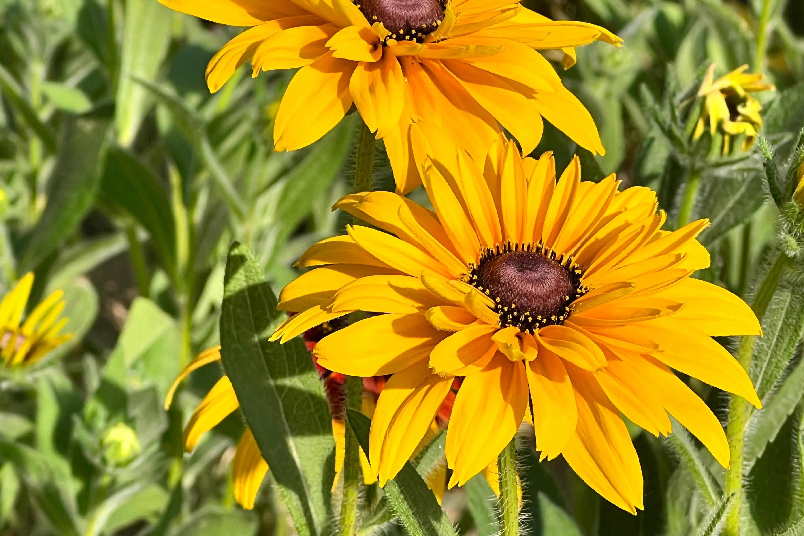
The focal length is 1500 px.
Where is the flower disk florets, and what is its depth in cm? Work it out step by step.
Pixel: (528, 285)
Edges: (473, 270), (576, 299)
Span in pixels = sqrt((576 - 473)^2 + (299 - 270)^2) = 107 px
Physical span: about 2.1 cm
Distance = focal length * physical span / span in pixels = 1500 * 2.1 / 107 = 29.4 cm
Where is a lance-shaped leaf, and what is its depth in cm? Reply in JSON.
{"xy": [796, 388], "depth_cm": 37.4}
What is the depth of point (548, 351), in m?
0.283
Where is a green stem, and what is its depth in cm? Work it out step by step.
Pixel: (363, 159)
Edges: (362, 190), (365, 123)
Span in pixels = sqrt((365 - 362)^2 + (190 - 123)^2) = 67 px
Physical span: about 1.4 cm
Distance = focal length * physical span / span in pixels = 1500 * 1.4 / 67 = 31.3 cm
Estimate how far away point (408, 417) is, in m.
0.271
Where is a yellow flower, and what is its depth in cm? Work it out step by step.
Pixel: (521, 317)
Edges: (294, 280), (738, 364)
Span in pixels = sqrt((738 - 294)^2 + (364 - 280)^2) = 452 px
Physical span: about 8.5 cm
Distance = focal length * physical span / span in pixels = 1500 * 8.5 / 452 = 28.2 cm
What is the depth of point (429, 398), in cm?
27.4
